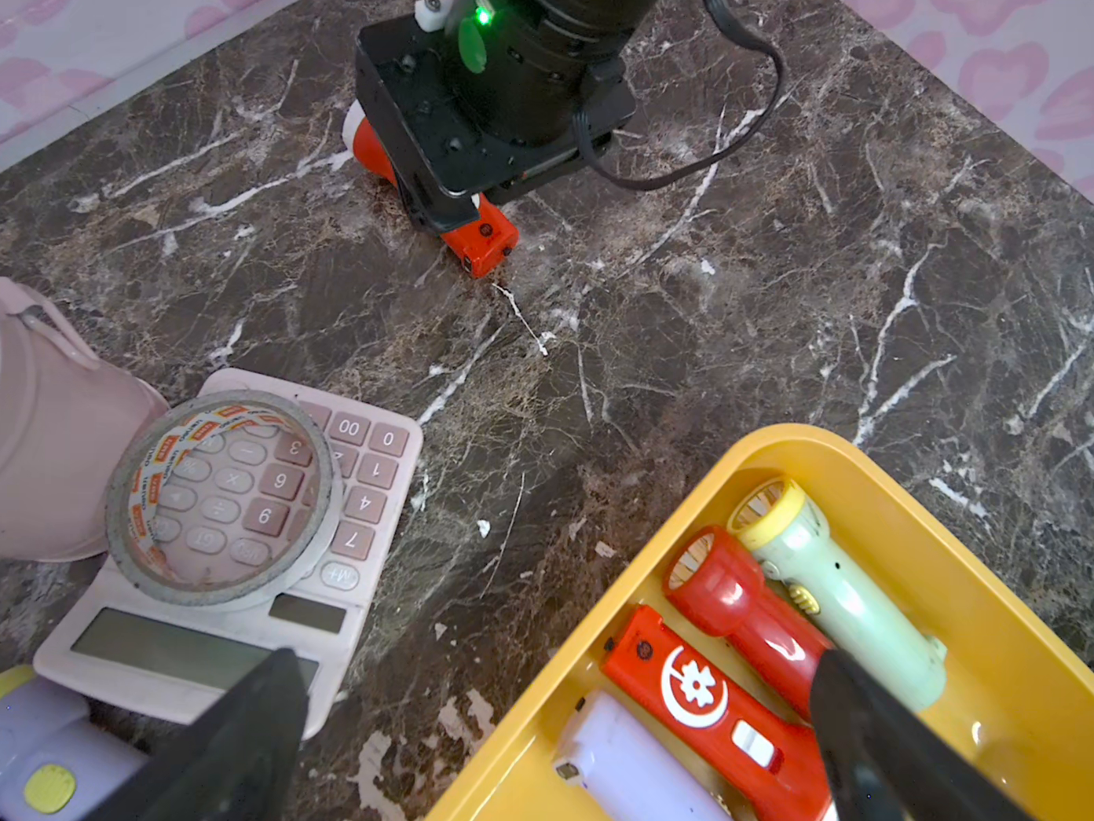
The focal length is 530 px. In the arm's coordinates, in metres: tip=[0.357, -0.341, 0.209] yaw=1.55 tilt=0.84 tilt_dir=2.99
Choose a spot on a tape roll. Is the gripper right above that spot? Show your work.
Tape roll: pixel (219, 412)
Where the gripper would land: (506, 618)
Error right in the image ≈ -0.141 m
Error up in the image ≈ 0.088 m
Image right, in the arm's axes = (cos(yaw), sin(yaw)) = (cos(1.55), sin(1.55)) = (0.021, 1.000)
Image up, in the arm's axes = (-sin(yaw), cos(yaw)) = (-1.000, 0.021)
Move = error right × image right + error up × image up = -0.141 × (0.021, 1.000) + 0.088 × (-1.000, 0.021) = (-0.091, -0.139) m
Goal = tip + move = (0.357, -0.341) + (-0.091, -0.139) = (0.266, -0.480) m
Distance to move = √((-0.091)² + (-0.139)²) = 0.166 m
Lined up (within 0.02 m)? 0.166 ≥ 0.02, so no
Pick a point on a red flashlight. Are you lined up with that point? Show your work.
Red flashlight: pixel (763, 753)
Where the gripper would land: (506, 618)
Error right in the image ≈ 0.114 m
Error up in the image ≈ -0.052 m
Image right, in the arm's axes = (cos(yaw), sin(yaw)) = (cos(1.55), sin(1.55)) = (0.021, 1.000)
Image up, in the arm's axes = (-sin(yaw), cos(yaw)) = (-1.000, 0.021)
Move = error right × image right + error up × image up = 0.114 × (0.021, 1.000) + (-0.052) × (-1.000, 0.021) = (0.054, 0.113) m
Goal = tip + move = (0.357, -0.341) + (0.054, 0.113) = (0.411, -0.228) m
Distance to move = √(0.054² + 0.113²) = 0.125 m
Lined up (within 0.02 m)? 0.125 ≥ 0.02, so no
